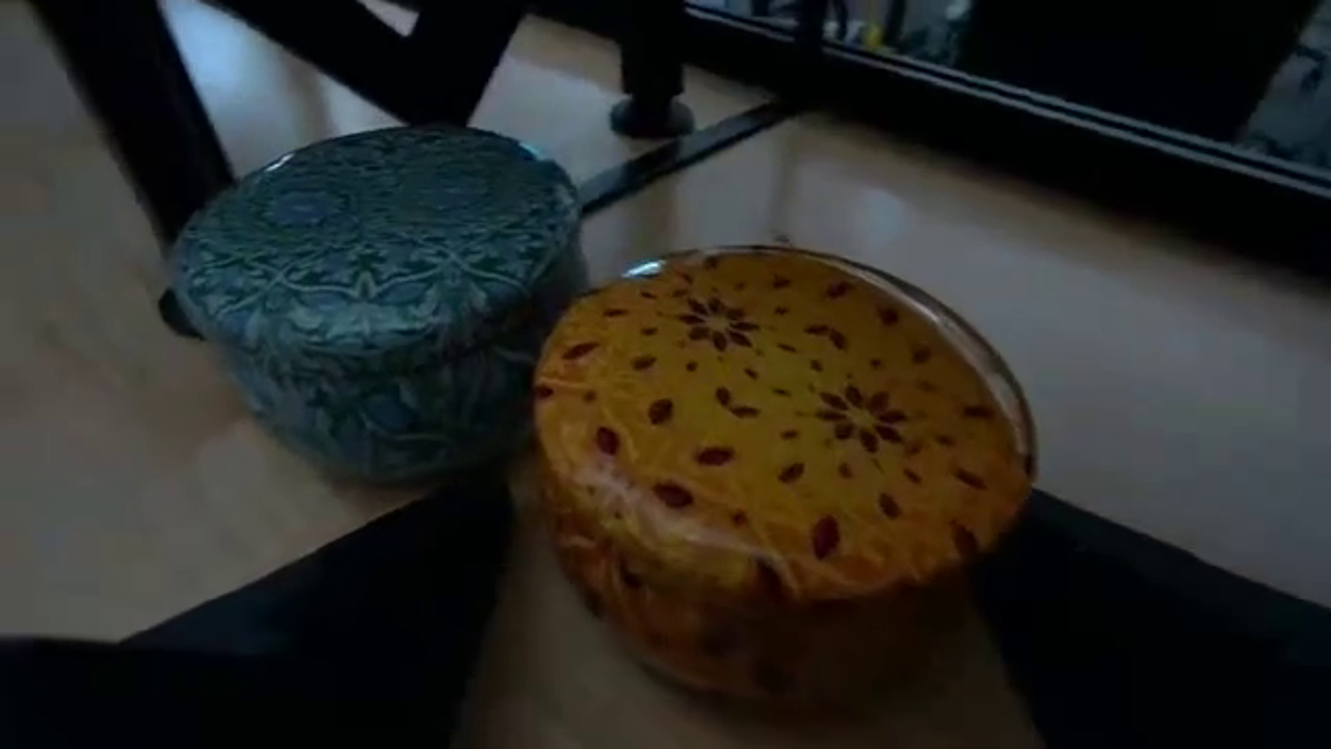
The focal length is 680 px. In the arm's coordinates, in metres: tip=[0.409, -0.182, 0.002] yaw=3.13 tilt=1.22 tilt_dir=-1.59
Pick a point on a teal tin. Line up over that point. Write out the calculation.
Teal tin: pixel (377, 294)
Spot straight below the gripper: (737, 493)
Gap right in the image ≈ -0.054 m
Gap up in the image ≈ 0.011 m
Image right, in the arm's axes = (cos(yaw), sin(yaw)) = (cos(3.13), sin(3.13)) = (-1.000, 0.012)
Image up, in the arm's axes = (-sin(yaw), cos(yaw)) = (-0.012, -1.000)
Move = gap right × image right + gap up × image up = -0.054 × (-1.000, 0.012) + 0.011 × (-0.012, -1.000) = (0.054, -0.012) m
New position = tip + move = (0.409, -0.182) + (0.054, -0.012) = (0.463, -0.194) m
Distance to move = √(0.054² + (-0.012)²) = 0.055 m
Lined up before moving (within 0.02 m)? 0.055 ≥ 0.02, so no
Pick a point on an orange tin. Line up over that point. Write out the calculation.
Orange tin: pixel (780, 458)
Spot straight below the gripper: (737, 493)
Gap right in the image ≈ 0.001 m
Gap up in the image ≈ -0.018 m (measured parallel to the ground, though from here the point appears above the landing spot)
Image right, in the arm's axes = (cos(yaw), sin(yaw)) = (cos(3.13), sin(3.13)) = (-1.000, 0.012)
Image up, in the arm's axes = (-sin(yaw), cos(yaw)) = (-0.012, -1.000)
Move = gap right × image right + gap up × image up = 0.001 × (-1.000, 0.012) + (-0.018) × (-0.012, -1.000) = (-0.001, 0.018) m
New position = tip + move = (0.409, -0.182) + (-0.001, 0.018) = (0.408, -0.164) m
Distance to move = √((-0.001)² + 0.018²) = 0.018 m
Lined up before moving (within 0.02 m)? 0.018 < 0.02, so yes
